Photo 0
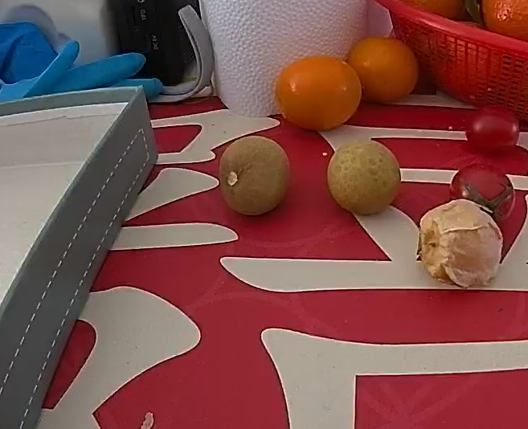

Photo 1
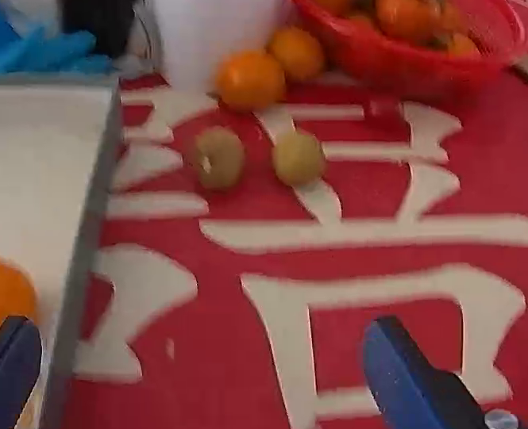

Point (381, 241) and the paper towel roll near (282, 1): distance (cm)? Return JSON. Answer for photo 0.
{"answer_cm": 11.2}
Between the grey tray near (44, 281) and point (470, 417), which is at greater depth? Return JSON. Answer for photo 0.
{"answer": "grey tray near (44, 281)"}
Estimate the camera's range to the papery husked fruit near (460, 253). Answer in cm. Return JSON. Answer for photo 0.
{"answer_cm": 13.1}
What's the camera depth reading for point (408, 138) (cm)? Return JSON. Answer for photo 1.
{"answer_cm": 26.6}
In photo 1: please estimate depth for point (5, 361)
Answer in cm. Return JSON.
{"answer_cm": 8.8}
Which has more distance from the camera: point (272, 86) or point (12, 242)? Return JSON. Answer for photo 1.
{"answer": "point (272, 86)"}
